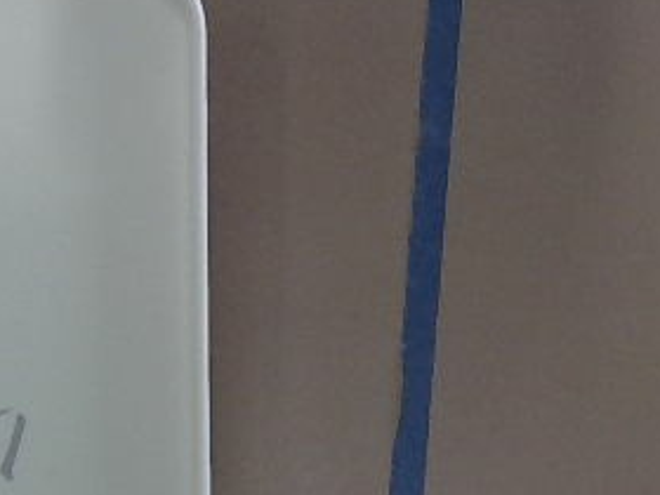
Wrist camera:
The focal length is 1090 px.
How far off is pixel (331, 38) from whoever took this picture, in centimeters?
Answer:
~33.1 centimeters
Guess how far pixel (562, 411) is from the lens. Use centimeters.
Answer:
~34.4 centimeters
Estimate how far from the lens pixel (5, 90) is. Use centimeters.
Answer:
~32.7 centimeters
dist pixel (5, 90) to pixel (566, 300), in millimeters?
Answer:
~182 millimeters
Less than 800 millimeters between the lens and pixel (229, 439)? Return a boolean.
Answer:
true
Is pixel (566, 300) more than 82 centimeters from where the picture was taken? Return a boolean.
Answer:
false
